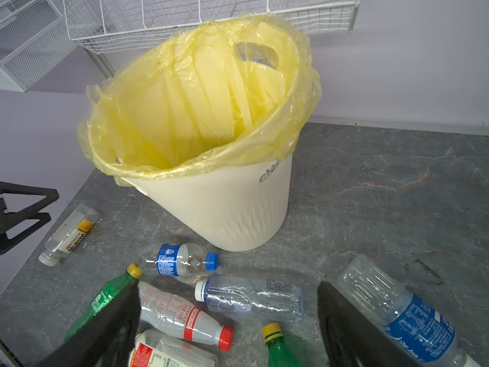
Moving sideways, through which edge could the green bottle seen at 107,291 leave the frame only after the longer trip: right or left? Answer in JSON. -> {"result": "right"}
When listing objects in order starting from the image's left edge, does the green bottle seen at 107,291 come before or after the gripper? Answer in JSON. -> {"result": "before"}
